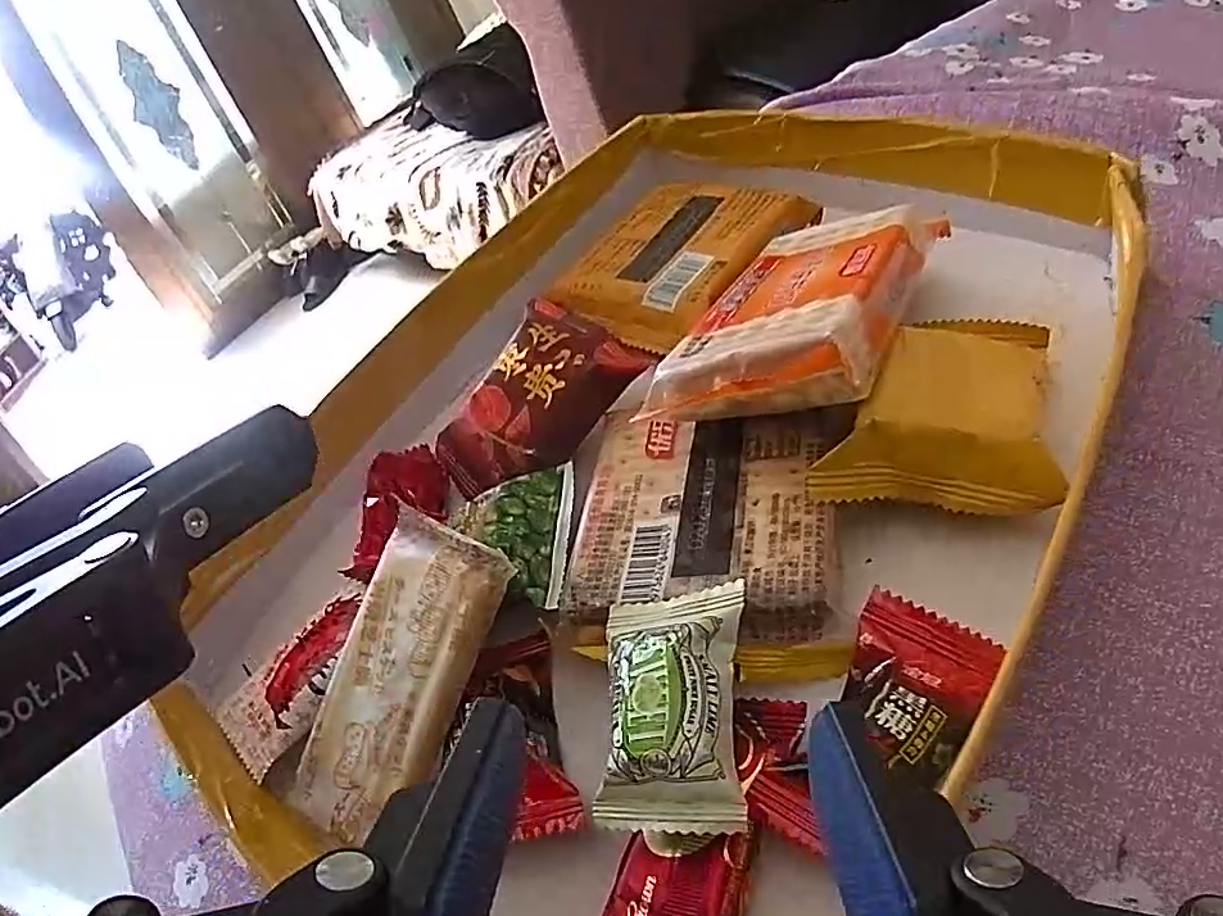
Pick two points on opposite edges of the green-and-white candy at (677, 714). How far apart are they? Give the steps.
Real size ≈ 2.6 cm
Edge pixels: (607, 716), (733, 714)
Size in pixels = √((733 - 607)² + (716 - 714)²) = 126 px
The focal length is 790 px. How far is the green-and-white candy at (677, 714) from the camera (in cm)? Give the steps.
Depth = focal length · real size / size in pixels = 790 · 2.6 / 126 = 16.3 cm
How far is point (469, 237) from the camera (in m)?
1.85
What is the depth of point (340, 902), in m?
0.07
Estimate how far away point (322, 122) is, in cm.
260.8
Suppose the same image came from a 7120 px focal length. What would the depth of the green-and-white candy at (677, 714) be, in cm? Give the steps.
Depth = focal length · real size / size in pixels = 7120 · 2.6 / 126 = 146.9 cm
